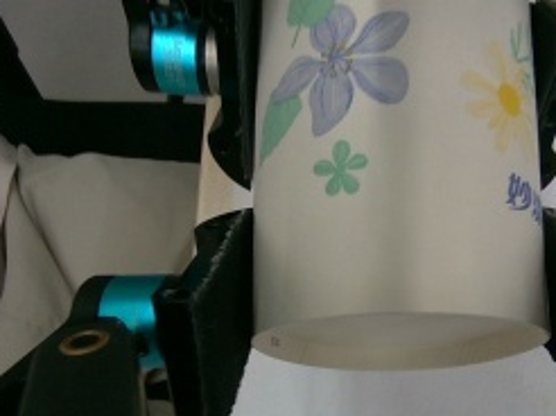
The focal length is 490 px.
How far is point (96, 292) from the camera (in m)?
0.073
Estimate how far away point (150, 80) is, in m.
0.106
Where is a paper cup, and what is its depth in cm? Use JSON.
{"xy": [398, 252], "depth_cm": 6.9}
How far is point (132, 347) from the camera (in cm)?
6.5
